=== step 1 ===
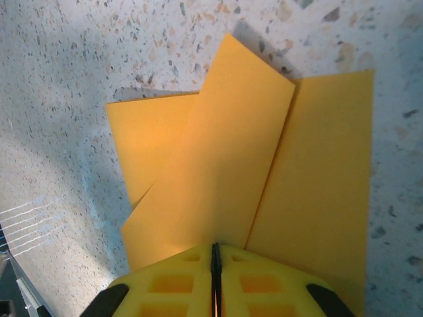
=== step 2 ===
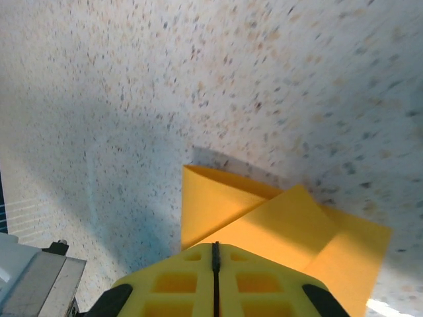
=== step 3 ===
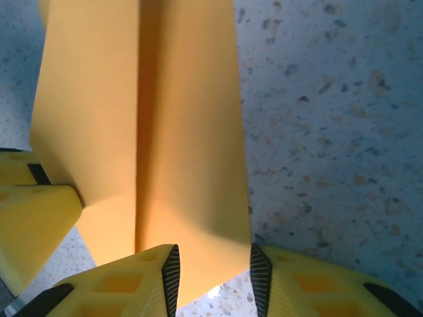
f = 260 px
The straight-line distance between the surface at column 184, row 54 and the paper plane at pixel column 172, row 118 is 2.3 cm.
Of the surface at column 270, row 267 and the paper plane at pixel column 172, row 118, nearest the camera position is the surface at column 270, row 267.
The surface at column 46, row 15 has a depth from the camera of 12.3 cm.
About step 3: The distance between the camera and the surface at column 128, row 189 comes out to 11.2 cm.
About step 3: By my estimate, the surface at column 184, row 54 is 8.3 cm from the camera.
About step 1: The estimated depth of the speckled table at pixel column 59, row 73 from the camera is 14.1 cm.
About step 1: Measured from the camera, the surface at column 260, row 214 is 7.6 cm away.
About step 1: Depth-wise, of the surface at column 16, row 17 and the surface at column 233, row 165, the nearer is the surface at column 233, row 165.
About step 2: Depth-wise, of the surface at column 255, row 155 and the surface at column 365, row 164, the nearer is the surface at column 365, row 164.
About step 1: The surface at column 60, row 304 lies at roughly 33.5 cm from the camera.
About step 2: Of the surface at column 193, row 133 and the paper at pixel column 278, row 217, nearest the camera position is the paper at pixel column 278, row 217.
